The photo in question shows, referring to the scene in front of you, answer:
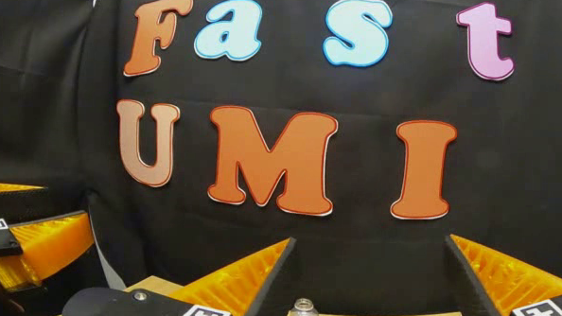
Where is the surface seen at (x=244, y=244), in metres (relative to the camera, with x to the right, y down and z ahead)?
(-0.123, 0.299, 0.891)

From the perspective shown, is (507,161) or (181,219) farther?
(181,219)

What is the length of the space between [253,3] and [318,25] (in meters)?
0.240

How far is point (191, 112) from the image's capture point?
2.924 ft

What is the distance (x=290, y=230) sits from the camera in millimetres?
854

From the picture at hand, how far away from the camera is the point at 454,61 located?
73.4 centimetres

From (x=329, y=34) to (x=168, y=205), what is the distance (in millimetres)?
785

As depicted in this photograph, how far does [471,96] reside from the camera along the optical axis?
722mm

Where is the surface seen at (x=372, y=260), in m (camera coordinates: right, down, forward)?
(0.238, 0.345, 0.803)

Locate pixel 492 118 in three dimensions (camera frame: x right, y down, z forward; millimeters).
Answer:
(600, -109, 708)

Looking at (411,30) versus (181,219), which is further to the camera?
(181,219)

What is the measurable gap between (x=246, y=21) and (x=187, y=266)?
0.925 meters

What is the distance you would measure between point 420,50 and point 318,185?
53.4 cm

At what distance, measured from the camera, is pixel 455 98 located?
0.733 meters

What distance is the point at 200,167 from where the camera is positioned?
2.937 ft

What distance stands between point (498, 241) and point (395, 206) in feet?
1.165

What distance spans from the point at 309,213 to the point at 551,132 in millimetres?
797

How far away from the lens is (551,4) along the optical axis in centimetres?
65.6

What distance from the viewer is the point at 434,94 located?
29.38 inches

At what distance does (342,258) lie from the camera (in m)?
0.823
